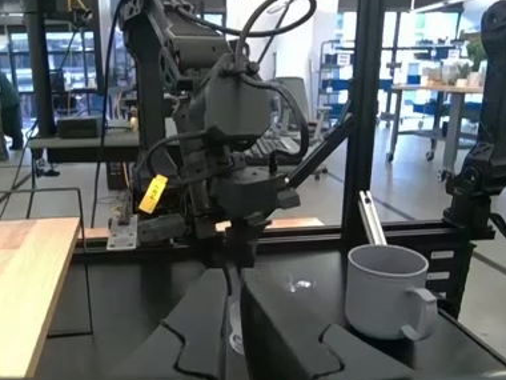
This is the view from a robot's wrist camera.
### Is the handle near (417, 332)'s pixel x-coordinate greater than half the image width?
yes

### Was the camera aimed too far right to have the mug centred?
no

